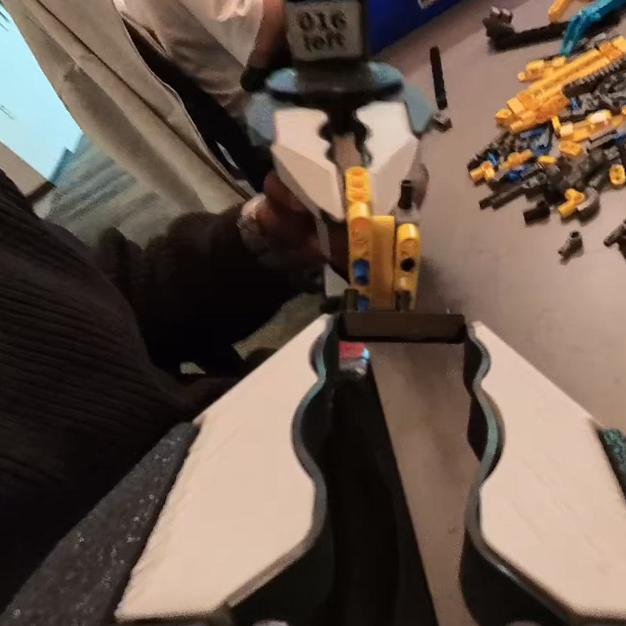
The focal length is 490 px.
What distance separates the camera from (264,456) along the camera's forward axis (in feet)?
0.285

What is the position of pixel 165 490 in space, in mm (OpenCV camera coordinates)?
(-23, 29, 83)

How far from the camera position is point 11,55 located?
4.437 m

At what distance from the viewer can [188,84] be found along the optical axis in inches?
41.67

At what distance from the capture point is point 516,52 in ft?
1.376

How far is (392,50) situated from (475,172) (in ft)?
0.925

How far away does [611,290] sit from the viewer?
23.3 cm

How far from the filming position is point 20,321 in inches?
10.97

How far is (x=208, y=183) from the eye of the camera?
1.153 m

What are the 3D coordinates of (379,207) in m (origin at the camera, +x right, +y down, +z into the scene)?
(0.027, -0.039, 0.189)

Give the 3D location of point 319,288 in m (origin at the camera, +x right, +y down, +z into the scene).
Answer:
(0.009, -0.016, 0.383)

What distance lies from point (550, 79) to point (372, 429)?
28.9 centimetres

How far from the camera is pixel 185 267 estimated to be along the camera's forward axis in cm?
39.9

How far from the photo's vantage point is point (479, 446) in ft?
0.354
